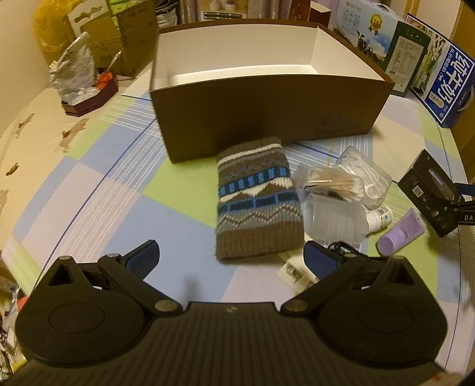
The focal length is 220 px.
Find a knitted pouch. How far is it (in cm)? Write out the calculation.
Position in the image: (258, 205)
Endpoints: (217, 204), (295, 191)
Span in pixels = sqrt((295 - 217)^2 + (204 - 191)^2) = 79 px
Real span: about 8.6 cm
Depth = focal length * real span / span in pixels = 220 * 8.6 / 79 = 23.9 cm
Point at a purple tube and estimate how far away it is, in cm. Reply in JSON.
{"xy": [400, 233], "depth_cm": 21.4}
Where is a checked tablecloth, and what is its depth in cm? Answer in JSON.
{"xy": [118, 193], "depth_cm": 27.4}
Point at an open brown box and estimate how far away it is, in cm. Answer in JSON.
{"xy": [267, 113], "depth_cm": 26.0}
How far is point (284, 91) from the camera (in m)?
0.23
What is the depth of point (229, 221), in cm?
22.4
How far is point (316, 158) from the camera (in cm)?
31.2
